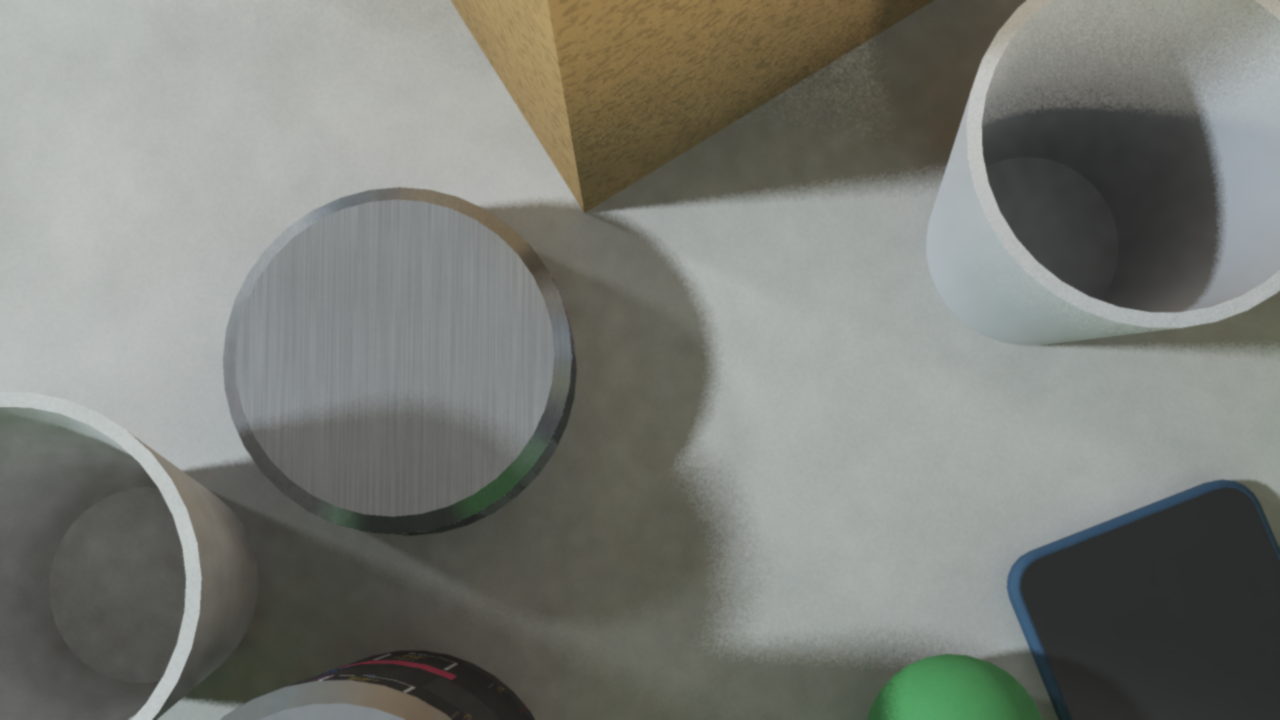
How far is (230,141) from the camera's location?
43.0 cm

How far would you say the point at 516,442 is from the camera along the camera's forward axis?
0.384 meters

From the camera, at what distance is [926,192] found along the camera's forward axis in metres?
0.427

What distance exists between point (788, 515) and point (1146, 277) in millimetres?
107

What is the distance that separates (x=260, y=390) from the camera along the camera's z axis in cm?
38.6

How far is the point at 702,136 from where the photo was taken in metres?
0.424

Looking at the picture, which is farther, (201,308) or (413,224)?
(201,308)

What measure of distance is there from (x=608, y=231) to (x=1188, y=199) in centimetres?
14.6

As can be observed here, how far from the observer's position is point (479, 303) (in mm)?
389

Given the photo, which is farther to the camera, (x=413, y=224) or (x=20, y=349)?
(x=20, y=349)

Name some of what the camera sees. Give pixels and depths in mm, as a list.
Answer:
- cup (1114, 171): 410 mm

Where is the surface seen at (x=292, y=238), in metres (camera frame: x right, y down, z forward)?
(-0.084, -0.030, 0.391)

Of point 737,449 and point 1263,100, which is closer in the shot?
point 1263,100

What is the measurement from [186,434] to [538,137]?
0.396ft

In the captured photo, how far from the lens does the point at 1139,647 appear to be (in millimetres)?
404

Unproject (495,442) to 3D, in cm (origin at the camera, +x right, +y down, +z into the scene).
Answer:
(-3.5, 2.0, 38.4)

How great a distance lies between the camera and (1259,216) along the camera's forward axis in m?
0.343

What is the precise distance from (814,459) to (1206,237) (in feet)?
0.368
